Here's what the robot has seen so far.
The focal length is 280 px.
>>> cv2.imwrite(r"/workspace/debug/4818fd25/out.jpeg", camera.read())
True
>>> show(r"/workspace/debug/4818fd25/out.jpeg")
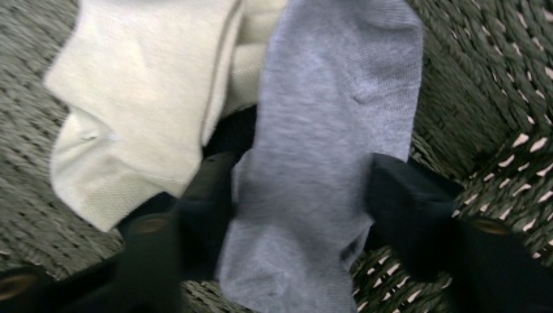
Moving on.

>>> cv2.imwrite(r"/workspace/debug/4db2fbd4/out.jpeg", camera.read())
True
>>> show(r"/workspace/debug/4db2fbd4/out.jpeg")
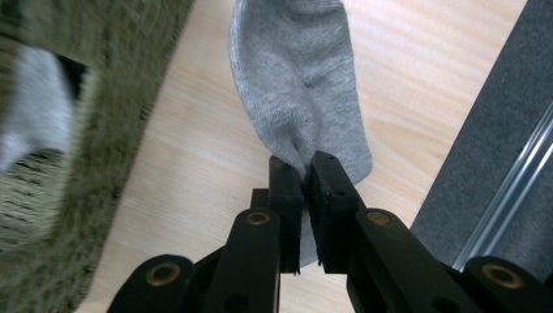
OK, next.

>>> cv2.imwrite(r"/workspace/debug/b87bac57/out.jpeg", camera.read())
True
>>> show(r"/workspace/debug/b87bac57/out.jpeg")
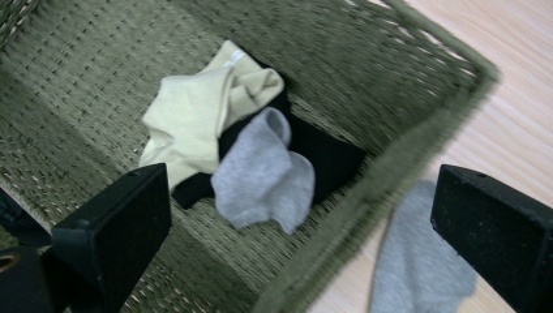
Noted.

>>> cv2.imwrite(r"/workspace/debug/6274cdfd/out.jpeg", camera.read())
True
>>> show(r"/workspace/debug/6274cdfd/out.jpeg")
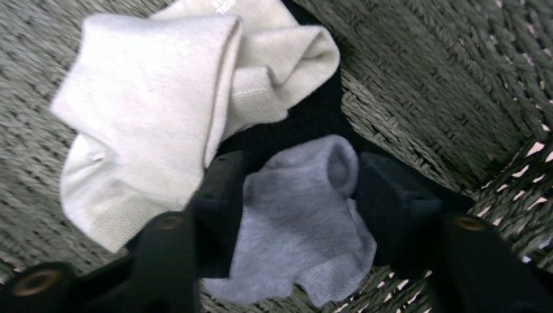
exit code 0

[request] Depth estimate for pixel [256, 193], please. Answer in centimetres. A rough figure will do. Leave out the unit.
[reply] 9
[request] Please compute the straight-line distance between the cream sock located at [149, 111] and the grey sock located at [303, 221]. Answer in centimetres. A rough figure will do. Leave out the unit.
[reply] 8
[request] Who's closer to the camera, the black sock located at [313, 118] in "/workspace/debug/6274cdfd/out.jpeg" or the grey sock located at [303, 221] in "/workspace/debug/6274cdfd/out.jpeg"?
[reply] grey sock
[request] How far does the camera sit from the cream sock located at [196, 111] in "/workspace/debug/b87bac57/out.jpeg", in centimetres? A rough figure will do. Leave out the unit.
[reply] 24
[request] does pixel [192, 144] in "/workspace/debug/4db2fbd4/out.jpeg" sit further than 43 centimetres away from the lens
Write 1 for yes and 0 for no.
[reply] 0
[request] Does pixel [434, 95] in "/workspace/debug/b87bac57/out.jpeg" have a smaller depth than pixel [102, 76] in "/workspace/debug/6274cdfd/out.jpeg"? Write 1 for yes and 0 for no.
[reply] 0
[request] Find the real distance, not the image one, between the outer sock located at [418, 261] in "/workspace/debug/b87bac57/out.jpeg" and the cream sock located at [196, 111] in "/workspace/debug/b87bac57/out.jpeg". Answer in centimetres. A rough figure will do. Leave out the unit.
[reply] 24
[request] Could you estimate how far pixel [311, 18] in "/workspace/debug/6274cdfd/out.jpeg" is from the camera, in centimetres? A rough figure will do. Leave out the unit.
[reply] 14
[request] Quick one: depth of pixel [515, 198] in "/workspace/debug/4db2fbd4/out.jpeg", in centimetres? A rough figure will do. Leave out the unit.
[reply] 93
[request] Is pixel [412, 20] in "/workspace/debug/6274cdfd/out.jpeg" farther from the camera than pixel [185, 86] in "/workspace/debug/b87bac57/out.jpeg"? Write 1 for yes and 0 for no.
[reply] 0
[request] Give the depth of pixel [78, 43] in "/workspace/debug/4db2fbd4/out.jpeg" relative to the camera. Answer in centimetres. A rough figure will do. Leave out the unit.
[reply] 10
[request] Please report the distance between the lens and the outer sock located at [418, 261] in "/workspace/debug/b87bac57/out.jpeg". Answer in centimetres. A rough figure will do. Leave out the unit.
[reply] 26
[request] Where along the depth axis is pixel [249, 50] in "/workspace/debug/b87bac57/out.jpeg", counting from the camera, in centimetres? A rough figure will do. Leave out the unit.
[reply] 28
